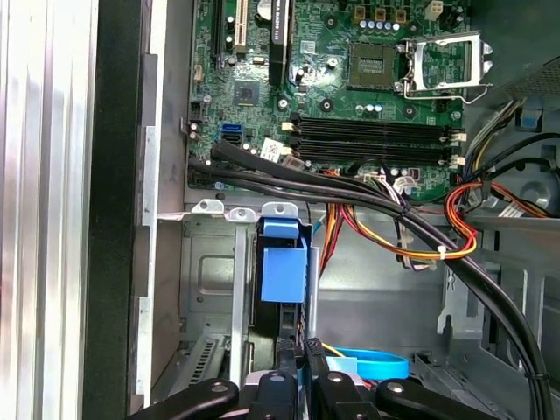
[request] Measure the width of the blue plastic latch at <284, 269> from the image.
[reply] Approximately 0.021 m
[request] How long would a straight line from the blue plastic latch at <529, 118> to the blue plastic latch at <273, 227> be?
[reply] Approximately 0.304 m
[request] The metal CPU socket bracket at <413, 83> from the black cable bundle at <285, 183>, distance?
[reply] Approximately 0.165 m
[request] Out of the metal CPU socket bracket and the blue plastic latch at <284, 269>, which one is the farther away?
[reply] The metal CPU socket bracket
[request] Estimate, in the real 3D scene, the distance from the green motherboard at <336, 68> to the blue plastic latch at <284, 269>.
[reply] Approximately 0.216 m
